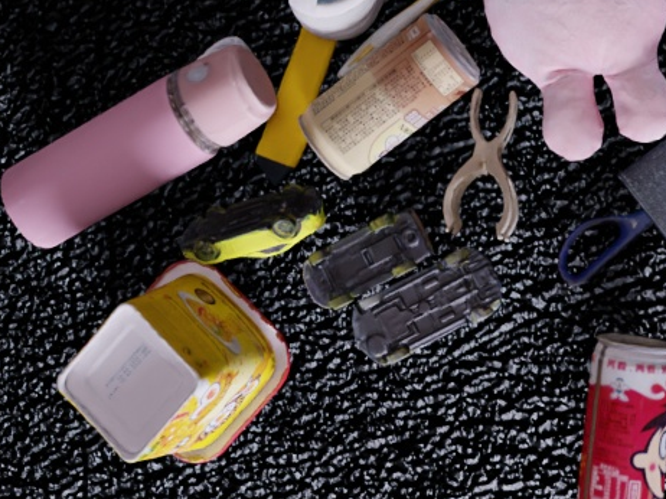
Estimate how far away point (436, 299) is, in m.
0.870
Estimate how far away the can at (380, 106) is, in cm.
88.6
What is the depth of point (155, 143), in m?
0.897
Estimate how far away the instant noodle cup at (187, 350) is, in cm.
88.1
